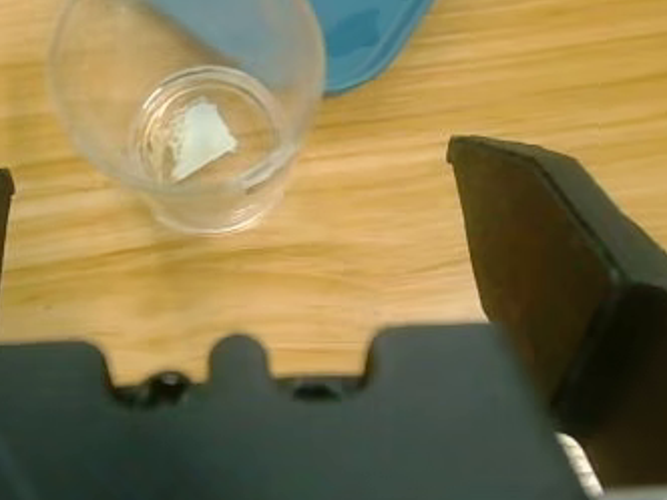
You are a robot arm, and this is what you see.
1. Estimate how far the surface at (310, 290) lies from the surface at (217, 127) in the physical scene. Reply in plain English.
The distance from the surface at (217, 127) to the surface at (310, 290) is 73 mm.
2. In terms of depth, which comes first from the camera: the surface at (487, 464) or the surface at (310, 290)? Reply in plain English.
Between the surface at (487, 464) and the surface at (310, 290), the one closer to the camera is the surface at (487, 464).
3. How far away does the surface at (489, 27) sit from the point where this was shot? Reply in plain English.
The distance from the camera to the surface at (489, 27) is 249 mm.
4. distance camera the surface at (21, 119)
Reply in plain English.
The surface at (21, 119) lies at roughly 219 mm from the camera.
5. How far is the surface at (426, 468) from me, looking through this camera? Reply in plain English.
The distance between the lens and the surface at (426, 468) is 50 mm.
